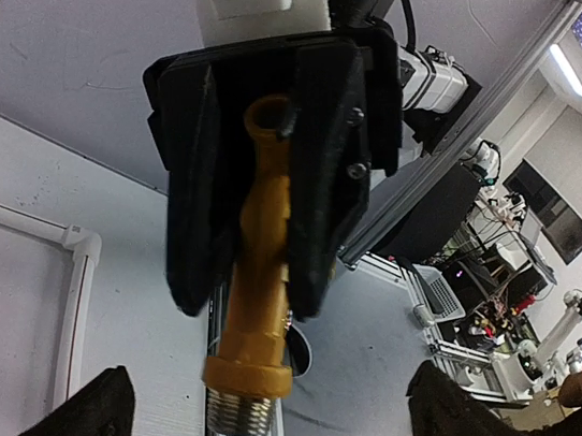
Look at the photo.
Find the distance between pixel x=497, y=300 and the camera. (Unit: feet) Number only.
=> 10.4
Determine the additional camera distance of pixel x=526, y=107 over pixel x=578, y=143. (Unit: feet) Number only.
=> 2.6
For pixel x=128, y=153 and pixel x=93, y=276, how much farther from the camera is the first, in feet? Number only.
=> 0.6
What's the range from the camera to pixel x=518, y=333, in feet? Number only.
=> 10.9
